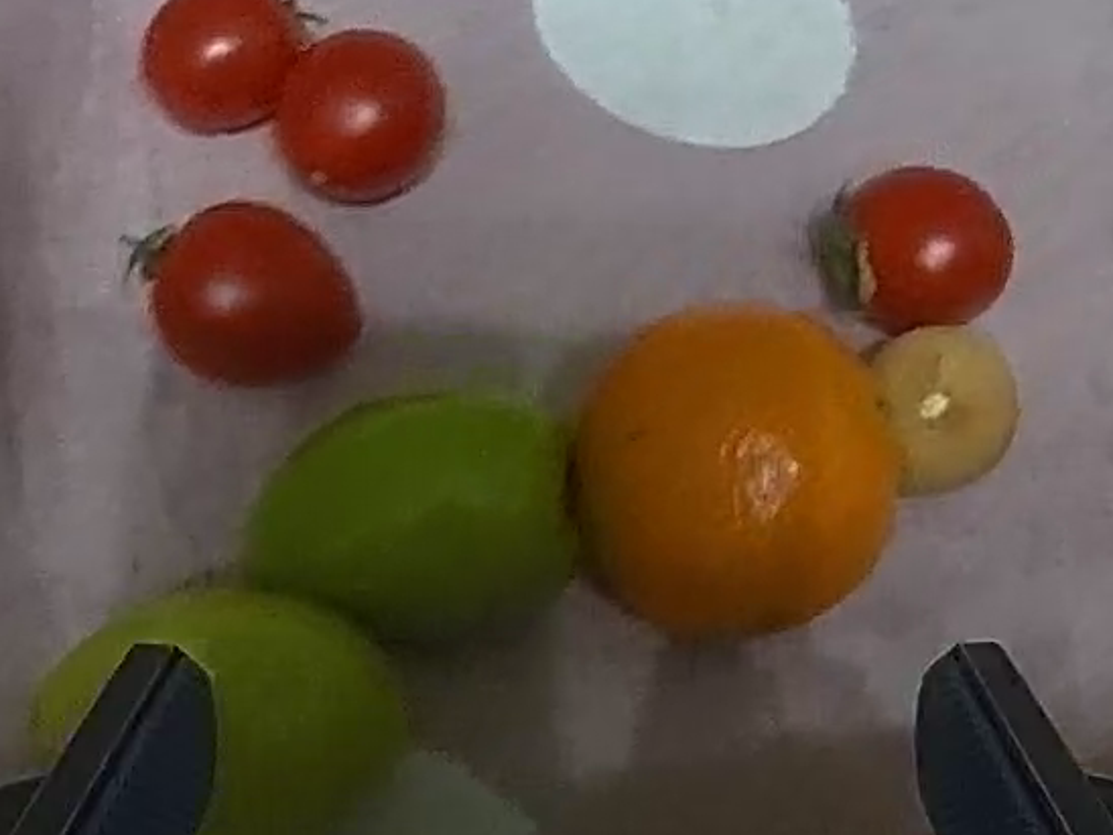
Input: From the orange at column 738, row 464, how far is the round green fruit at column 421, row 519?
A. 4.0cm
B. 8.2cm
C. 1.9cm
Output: A.
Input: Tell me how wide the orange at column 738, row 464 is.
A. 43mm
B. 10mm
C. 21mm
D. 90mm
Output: A.
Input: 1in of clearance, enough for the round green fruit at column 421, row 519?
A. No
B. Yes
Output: A.
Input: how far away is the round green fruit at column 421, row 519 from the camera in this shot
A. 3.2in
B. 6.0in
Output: B.
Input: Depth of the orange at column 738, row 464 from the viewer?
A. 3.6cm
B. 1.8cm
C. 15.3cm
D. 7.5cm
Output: C.
